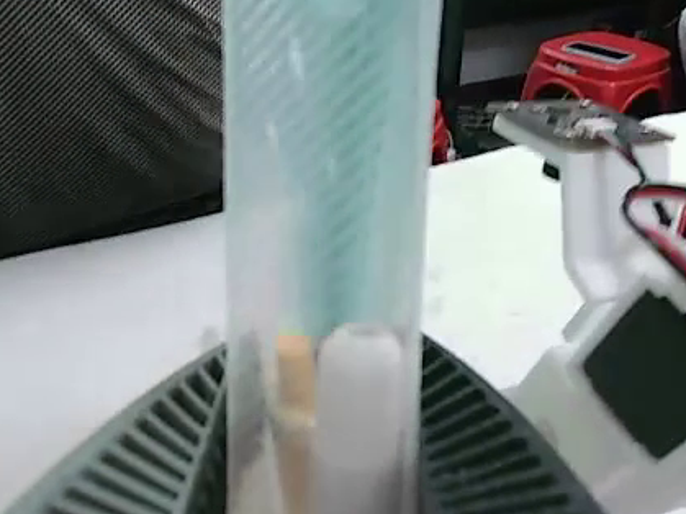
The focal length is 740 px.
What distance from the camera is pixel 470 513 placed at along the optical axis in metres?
0.10

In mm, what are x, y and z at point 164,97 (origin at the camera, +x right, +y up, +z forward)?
(-151, 135, 612)

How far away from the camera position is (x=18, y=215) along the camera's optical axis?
631 millimetres

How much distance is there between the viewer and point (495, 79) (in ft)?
7.65

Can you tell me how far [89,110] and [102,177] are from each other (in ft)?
0.23

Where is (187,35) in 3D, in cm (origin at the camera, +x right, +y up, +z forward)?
(-12.4, 17.6, 57.3)

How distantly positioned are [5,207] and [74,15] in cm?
19.9

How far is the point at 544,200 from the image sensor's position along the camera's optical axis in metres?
0.57

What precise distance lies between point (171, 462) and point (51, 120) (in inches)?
21.06

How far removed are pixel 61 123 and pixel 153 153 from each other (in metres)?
0.09

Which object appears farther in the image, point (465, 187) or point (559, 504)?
point (465, 187)

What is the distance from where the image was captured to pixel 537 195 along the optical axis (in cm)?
58.1

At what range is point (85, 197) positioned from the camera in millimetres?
640

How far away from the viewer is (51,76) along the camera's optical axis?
1.776 ft

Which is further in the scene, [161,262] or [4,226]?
[4,226]

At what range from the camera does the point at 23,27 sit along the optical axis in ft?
1.62

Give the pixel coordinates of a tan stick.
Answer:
(293, 432)

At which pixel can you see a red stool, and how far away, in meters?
(595,66), 1.810 meters

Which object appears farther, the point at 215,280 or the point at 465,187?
the point at 465,187
